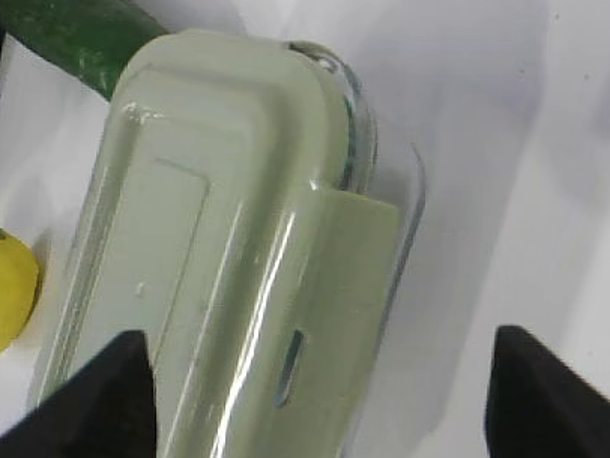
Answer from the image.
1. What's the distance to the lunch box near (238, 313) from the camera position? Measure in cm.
17.2 cm
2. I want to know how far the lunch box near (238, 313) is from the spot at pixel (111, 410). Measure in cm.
7.5 cm
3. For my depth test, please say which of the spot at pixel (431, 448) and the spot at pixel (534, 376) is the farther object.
the spot at pixel (431, 448)
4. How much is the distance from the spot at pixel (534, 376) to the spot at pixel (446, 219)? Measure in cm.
11.6 cm
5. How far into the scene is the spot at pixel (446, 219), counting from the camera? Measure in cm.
21.1 cm
